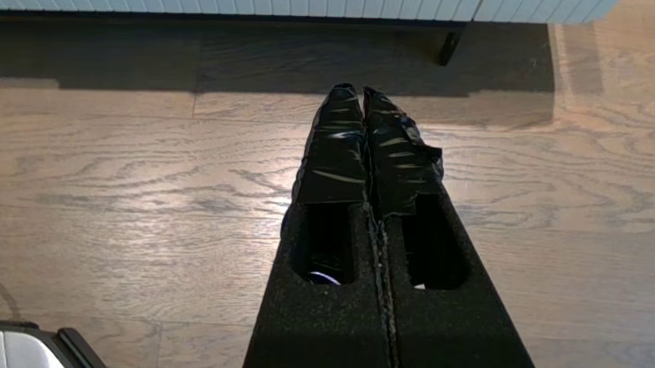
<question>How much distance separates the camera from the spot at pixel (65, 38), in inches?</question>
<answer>approximately 29.8 inches</answer>
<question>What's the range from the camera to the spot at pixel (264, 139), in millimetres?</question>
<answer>approximately 728 millimetres</answer>
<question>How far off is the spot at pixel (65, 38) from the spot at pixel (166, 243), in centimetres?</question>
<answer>approximately 32.4 centimetres</answer>
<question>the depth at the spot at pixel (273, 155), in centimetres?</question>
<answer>approximately 72.4 centimetres</answer>
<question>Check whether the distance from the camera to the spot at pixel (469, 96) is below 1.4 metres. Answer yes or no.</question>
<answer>yes</answer>
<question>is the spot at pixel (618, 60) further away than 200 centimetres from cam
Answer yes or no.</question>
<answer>no</answer>
